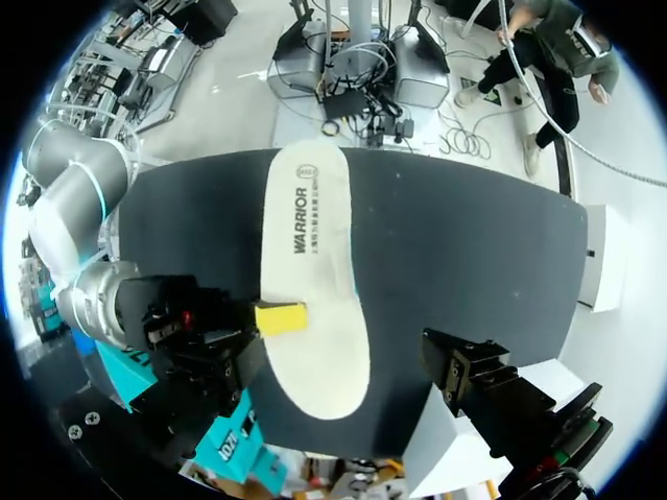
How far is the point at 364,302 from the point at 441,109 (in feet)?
3.806

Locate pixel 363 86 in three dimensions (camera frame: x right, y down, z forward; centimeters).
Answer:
(13.4, -77.4, 82.3)

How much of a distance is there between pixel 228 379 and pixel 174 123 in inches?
71.22

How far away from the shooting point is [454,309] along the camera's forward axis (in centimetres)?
30.8

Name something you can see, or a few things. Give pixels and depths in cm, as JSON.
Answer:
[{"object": "insole", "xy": [314, 271], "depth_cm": 16.3}]

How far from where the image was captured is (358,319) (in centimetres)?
16.1

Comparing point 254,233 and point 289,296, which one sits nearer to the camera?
point 289,296

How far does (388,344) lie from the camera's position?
327 millimetres

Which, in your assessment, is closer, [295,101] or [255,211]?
[255,211]

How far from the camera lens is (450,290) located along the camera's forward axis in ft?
1.004

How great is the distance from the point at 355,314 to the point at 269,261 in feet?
0.249

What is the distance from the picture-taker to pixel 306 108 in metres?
0.913

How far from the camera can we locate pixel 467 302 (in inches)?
11.98

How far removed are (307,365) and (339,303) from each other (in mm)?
61

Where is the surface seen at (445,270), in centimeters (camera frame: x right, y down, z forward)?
(16.9, 3.1, 30.4)

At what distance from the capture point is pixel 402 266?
31.1 cm

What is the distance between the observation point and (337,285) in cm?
16.2
